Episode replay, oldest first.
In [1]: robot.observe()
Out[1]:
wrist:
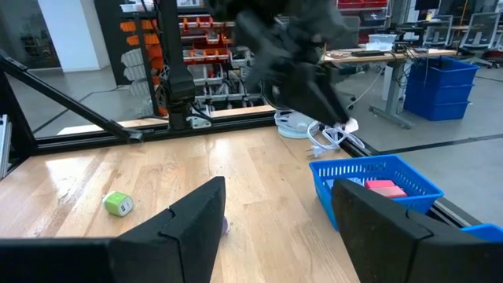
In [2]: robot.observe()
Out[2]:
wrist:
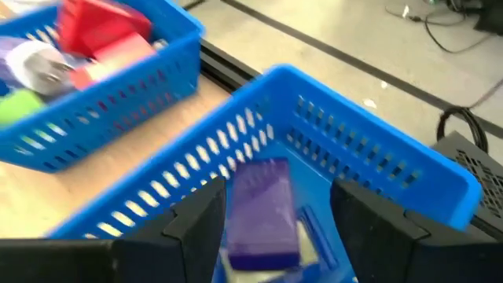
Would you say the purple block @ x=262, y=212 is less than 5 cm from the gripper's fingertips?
Yes

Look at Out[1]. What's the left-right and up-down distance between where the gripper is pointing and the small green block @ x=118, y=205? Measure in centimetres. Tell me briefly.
22.0 cm left and 17.7 cm down in the gripper's frame.

